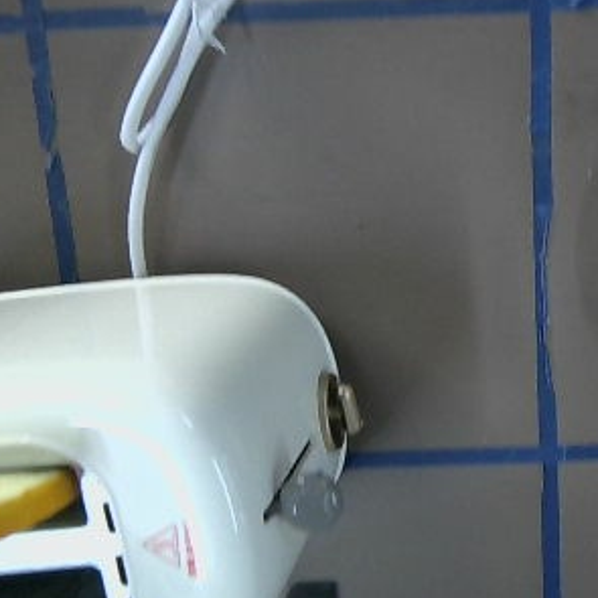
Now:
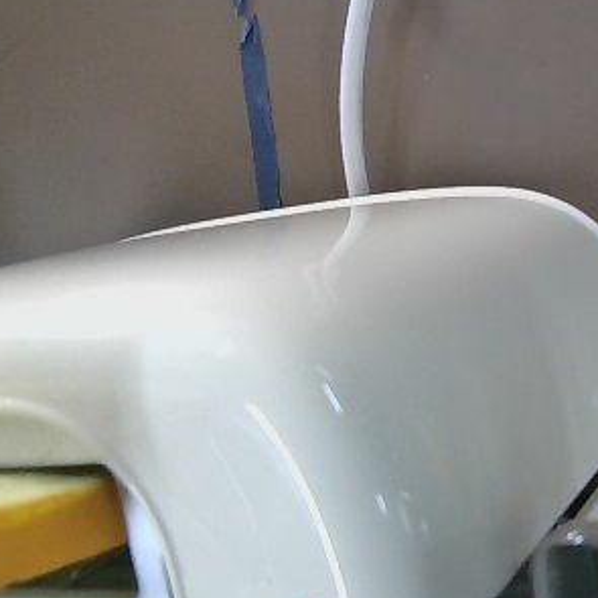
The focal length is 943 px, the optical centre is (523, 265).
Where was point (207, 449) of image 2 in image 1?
[136, 453]
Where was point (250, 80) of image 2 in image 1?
[54, 193]
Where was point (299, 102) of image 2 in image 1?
[92, 210]
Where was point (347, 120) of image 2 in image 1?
[132, 228]
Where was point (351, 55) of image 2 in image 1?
[135, 187]
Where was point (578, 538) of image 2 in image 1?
[304, 477]
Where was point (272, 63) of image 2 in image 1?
[72, 183]
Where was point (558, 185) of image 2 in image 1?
[274, 270]
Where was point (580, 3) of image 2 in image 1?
[287, 166]
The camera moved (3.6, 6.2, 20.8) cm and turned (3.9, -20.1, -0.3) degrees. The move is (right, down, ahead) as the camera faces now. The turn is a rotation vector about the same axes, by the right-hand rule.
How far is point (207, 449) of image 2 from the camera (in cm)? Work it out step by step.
Match in image 1: (136, 453)
Lens distortion: small
With the camera's turn undone = (136, 453) rotated by (-3.9, 20.1, 0.3) degrees = (483, 503)
Parallax in x = 483 - 207 = 276 px
Pixels from centre = 483 - 523 = -40 px
Depth = (focal length * move right - pixels from centre * move ahead) / parallax = (943 * 3.6 - (-40) * 20.8) / 276 = (3394.8 - (-832)) / 276 = 4226.8 / 276 = 15.3 cm
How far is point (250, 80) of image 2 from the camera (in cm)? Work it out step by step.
Match in image 1: (54, 193)
Lens distortion: small
With the camera's turn undone = (54, 193) rotated by (-3.9, 20.1, 0.3) degrees = (419, 260)
Parallax in y = 260 - 80 = 180 px
Pixels from centre = 260 - 265 = -5 px
Depth = (focal length * move down - pixels from centre * move ahead) / parallax = (943 * 6.2 - (-5) * 20.8) / 180 = (5846.6 - (-104)) / 180 = 5950.6 / 180 = 33.1 cm
